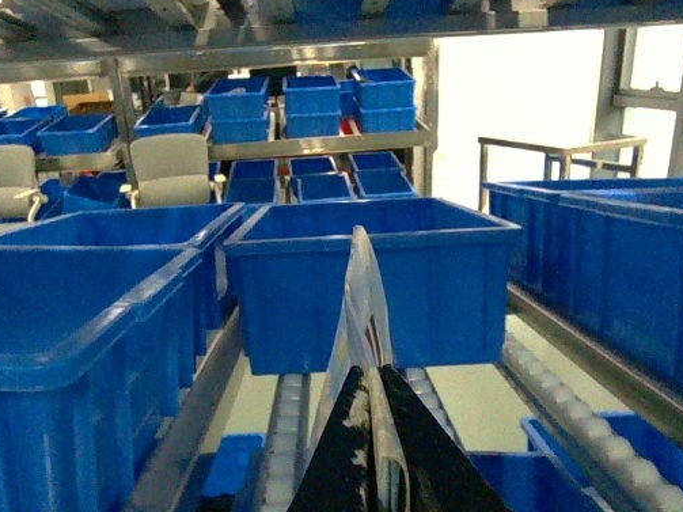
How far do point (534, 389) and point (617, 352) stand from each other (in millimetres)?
100

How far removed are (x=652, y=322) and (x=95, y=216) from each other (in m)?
0.887

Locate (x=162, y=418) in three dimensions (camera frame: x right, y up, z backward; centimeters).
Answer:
(-16.0, -14.5, -47.7)

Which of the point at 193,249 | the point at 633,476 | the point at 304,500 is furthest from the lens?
the point at 193,249

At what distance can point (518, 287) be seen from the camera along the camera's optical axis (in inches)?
34.87

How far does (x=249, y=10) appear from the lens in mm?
872

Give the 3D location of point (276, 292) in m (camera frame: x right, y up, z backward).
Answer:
(-0.078, -0.043, -0.643)

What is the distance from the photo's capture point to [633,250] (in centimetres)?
59.0

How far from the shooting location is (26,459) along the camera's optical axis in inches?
11.24

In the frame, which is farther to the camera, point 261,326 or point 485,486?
point 261,326

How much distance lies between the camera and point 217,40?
2.974 ft

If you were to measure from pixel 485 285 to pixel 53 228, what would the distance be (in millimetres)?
716

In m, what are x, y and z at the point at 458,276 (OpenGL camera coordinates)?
(0.138, -0.024, -0.657)

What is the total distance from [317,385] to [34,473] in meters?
0.470

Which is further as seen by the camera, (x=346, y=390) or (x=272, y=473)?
(x=272, y=473)

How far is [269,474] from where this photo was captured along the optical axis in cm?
51.9

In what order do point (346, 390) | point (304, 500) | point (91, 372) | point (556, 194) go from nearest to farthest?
point (304, 500) → point (346, 390) → point (91, 372) → point (556, 194)

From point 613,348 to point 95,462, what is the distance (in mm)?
561

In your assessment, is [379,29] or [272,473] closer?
[272,473]

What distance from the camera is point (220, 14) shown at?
0.910 metres

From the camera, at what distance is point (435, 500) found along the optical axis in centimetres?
6.7

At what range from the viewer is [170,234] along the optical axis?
3.284ft

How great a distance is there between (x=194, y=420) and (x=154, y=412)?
7.0 cm
